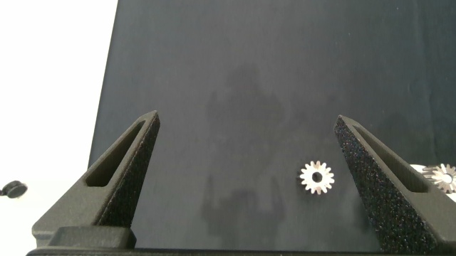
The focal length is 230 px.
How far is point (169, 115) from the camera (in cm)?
43.0
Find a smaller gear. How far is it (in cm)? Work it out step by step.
Location: (315, 176)
Edge pixels: (304, 165), (328, 188)
Apparent size = sqrt((328 - 304)^2 + (188 - 165)^2) = 33 px
Real size: about 5.2 cm
Depth = focal length * real size / apparent size = 230 * 5.2 / 33 = 36.2 cm
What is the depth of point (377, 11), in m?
0.457
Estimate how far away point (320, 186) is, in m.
0.379
